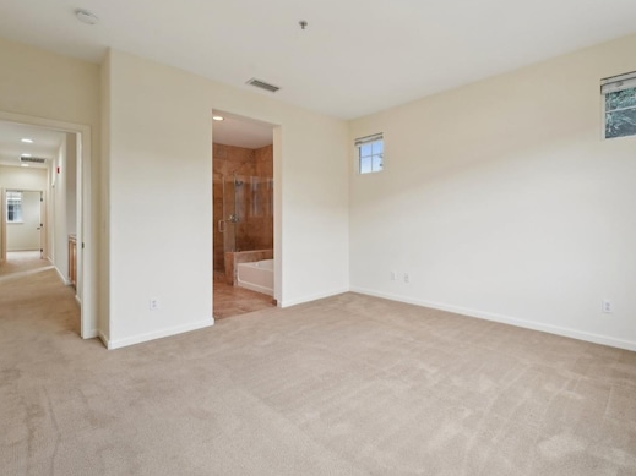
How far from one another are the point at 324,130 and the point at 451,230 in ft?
7.83

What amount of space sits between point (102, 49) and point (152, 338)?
2746mm

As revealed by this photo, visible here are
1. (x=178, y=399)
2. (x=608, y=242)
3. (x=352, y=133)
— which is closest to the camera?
(x=178, y=399)

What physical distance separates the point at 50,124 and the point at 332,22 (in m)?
2.73

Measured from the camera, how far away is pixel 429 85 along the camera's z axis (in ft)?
12.2

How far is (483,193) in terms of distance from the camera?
3.58 metres

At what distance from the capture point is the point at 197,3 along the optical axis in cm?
239

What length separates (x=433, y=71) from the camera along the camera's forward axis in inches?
133

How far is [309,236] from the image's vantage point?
471 cm

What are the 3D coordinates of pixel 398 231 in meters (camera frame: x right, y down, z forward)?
(1.16, -0.09, 4.52)

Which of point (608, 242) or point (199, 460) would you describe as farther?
point (608, 242)

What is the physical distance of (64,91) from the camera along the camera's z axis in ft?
10.5

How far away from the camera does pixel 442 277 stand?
403 cm

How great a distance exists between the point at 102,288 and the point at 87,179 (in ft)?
3.59

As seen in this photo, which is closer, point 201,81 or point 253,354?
point 253,354

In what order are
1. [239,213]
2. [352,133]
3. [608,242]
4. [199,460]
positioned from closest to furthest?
[199,460] < [608,242] < [352,133] < [239,213]

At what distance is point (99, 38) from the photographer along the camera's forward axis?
2.87 metres

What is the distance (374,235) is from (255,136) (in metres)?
3.09

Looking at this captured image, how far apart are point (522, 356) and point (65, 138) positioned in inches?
294

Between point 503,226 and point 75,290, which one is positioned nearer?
point 503,226

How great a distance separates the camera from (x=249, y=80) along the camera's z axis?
3.64 meters

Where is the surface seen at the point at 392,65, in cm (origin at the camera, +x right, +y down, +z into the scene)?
(79, -180, 326)

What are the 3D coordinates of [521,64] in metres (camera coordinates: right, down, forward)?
(2.10, -1.80, 3.13)
